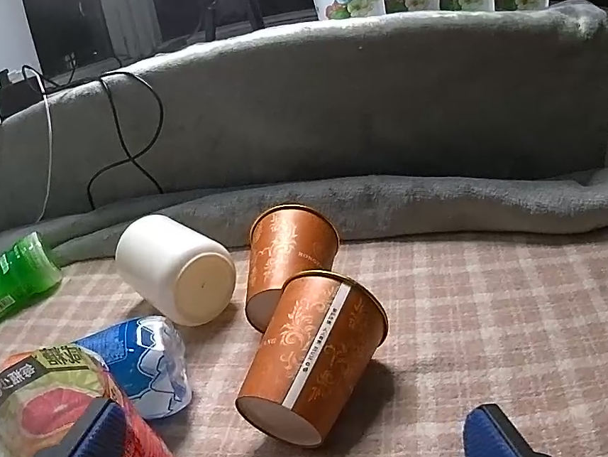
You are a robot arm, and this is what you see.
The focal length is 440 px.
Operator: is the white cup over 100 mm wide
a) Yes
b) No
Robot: b
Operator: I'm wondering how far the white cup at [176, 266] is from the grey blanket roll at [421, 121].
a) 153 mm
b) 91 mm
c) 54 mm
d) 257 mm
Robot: d
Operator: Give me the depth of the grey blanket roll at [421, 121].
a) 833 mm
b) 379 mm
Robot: b
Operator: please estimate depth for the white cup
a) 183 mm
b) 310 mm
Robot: b
